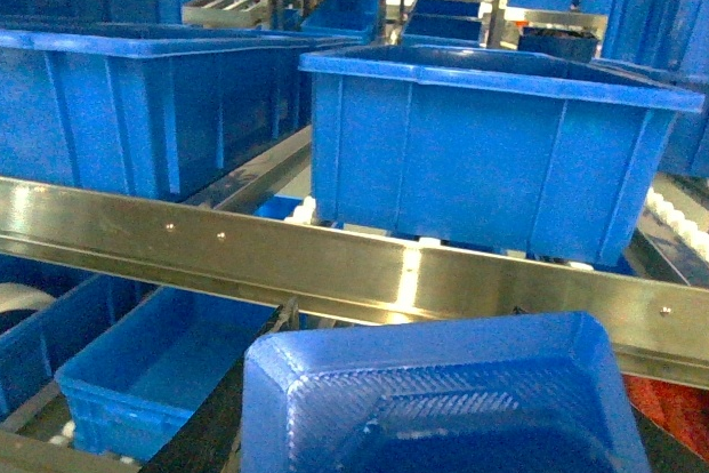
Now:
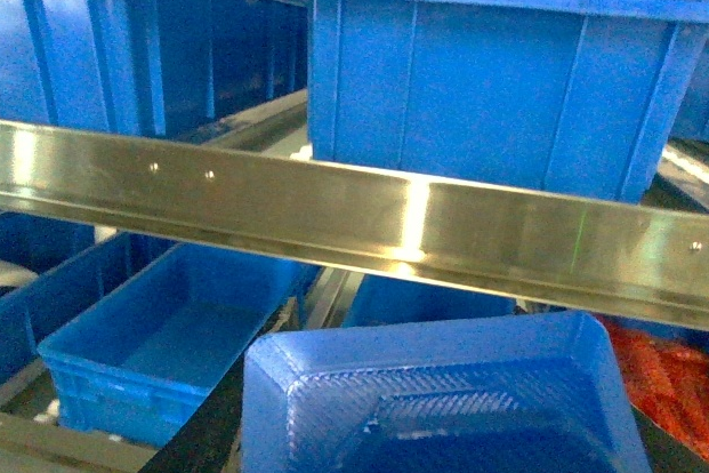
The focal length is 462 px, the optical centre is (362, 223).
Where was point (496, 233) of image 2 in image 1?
[484, 293]
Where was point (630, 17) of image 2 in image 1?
[605, 102]
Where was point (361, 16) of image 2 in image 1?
[360, 91]
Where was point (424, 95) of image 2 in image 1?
[419, 162]
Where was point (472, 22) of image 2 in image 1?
[462, 100]
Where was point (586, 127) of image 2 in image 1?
[568, 193]
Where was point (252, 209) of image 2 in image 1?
[261, 265]
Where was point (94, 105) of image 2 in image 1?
[114, 167]
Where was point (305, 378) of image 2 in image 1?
moved
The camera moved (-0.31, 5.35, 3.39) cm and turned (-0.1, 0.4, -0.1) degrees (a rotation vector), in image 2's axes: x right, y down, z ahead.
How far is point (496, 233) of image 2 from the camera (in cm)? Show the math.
Same point in image 1: (484, 293)
Lens distortion: small
Corrected for the turn = (484, 293) rotated by (0.1, -0.4, 0.1) degrees = (480, 292)
Shift in y = 292 - 233 = 59 px
Pixels from centre = 292 - 223 = 69 px
Depth = (focal length · move down - pixels from centre · move ahead) / shift = (462 · 5.35 - 69 · 3.39) / 59 = (2471.7 - 233.91) / 59 = 2237.79 / 59 = 37.9 cm
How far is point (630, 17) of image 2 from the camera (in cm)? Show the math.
Same point in image 1: (605, 102)
Lens distortion: small
Corrected for the turn = (605, 102) rotated by (0.1, -0.4, 0.1) degrees = (601, 102)
Shift in y = 102 - 17 = 85 px
Pixels from centre = 102 - 223 = -121 px
Depth = (focal length · move down - pixels from centre · move ahead) / shift = (462 · 5.35 - (-121) · 3.39) / 85 = (2471.7 - (-410.19)) / 85 = 2881.89 / 85 = 33.9 cm
